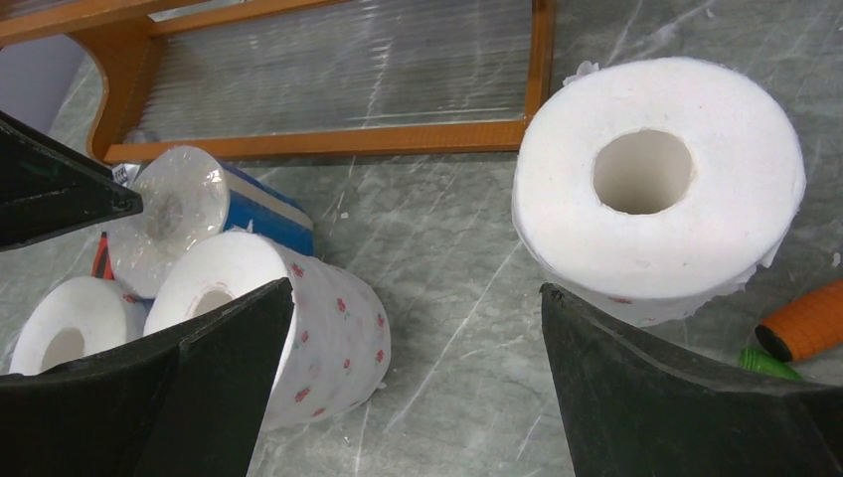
- Someone directly behind the camera, looking where it looks, wants to face the roll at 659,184. Should they turn left or right?
A. right B. left
- A
- Which way should the green bottle at 759,357 slide to reach the farther side edge of the photo, left or right?
A. right B. left
- B
- Viewed in portrait after an anticlockwise quarter-turn, does the roll lie toward the top or bottom?
A. top B. bottom
- A
